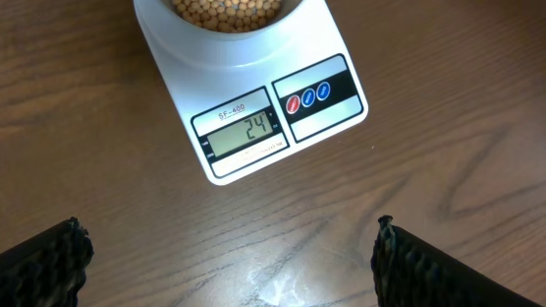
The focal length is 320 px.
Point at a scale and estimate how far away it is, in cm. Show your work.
Pixel: (242, 81)
Endpoints: (161, 75), (333, 20)
Span in pixels = sqrt((333 - 161)^2 + (75 - 20)^2) = 181 px
Real span: about 15.2 cm
Depth = focal length * real span / span in pixels = 320 * 15.2 / 181 = 26.9 cm
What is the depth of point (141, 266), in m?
0.266
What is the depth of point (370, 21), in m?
0.298
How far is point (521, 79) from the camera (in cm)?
30.8
